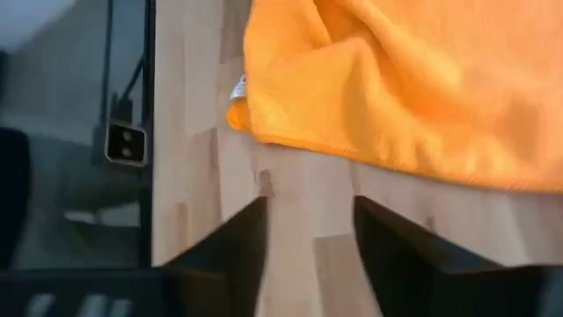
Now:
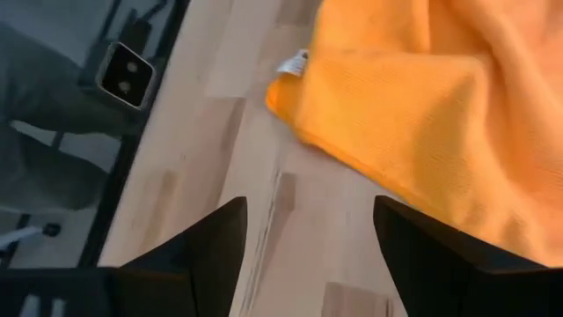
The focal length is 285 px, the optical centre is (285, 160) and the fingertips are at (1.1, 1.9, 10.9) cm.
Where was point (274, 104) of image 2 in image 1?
[237, 123]
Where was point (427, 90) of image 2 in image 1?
[335, 72]
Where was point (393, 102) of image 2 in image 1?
[316, 90]
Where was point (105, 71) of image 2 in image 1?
[108, 145]
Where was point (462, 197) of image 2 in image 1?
[382, 139]
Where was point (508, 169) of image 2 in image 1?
[409, 108]
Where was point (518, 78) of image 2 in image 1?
[388, 42]
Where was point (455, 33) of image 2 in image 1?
[343, 23]
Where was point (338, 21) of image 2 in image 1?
[259, 44]
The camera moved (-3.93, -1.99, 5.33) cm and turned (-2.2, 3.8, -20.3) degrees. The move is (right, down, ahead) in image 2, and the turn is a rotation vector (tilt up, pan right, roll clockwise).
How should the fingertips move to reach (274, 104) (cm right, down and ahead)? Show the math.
Match in image 1: (237, 123)
Lens distortion: small
With the camera's turn undone = (237, 123) rotated by (2.2, -3.8, 20.3) degrees = (235, 94)
Disparity in x = 235 - 274 = -39 px
Pixels from centre = 235 - 285 = -50 px
Depth = (focal length * move right - pixels from centre * move ahead) / disparity = (285 * (-3.93) - (-50) * 5.33) / (-39) = (-1120.05 - (-266.5)) / (-39) = -853.55 / (-39) = 21.9 cm
Right of the camera = (x - centre x) * depth / focal length = (274 - 285) * 21.9 / 285 = -0.8 cm
Down from the camera = (y - centre y) * depth / focal length = (104 - 160) * 21.9 / 285 = -4.3 cm
From the fingertips = (right, down, depth) - fingertips = (-0.8, -4.3, 21.9) - (1.1, 1.9, 10.9) = (-1.9, -6.2, 11.0) cm
Is that point where the fingertips would close? no
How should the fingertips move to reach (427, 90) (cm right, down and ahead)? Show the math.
Match in image 1: (335, 72)
Lens distortion: small
With the camera's turn undone = (335, 72) rotated by (2.2, -3.8, 20.3) degrees = (346, 81)
Disparity in x = 346 - 427 = -81 px
Pixels from centre = 346 - 285 = 61 px
Depth = (focal length * move right - pixels from centre * move ahead) / disparity = (285 * (-3.93) - 61 * 5.33) / (-81) = (-1120.05 - 325.13) / (-81) = -1445.18 / (-81) = 17.8 cm
Right of the camera = (x - centre x) * depth / focal length = (427 - 285) * 17.8 / 285 = 8.9 cm
Down from the camera = (y - centre y) * depth / focal length = (90 - 160) * 17.8 / 285 = -4.4 cm
From the fingertips = (right, down, depth) - fingertips = (8.9, -4.4, 17.8) - (1.1, 1.9, 10.9) = (7.8, -6.3, 6.9) cm
Is that point where the fingertips would close? no
